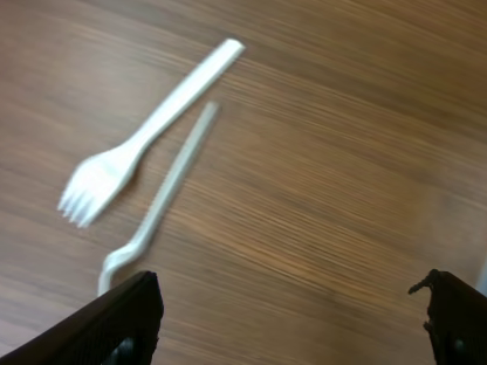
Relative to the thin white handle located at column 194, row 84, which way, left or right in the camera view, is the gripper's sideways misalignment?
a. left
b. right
b.
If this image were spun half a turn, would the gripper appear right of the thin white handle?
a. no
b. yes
a.
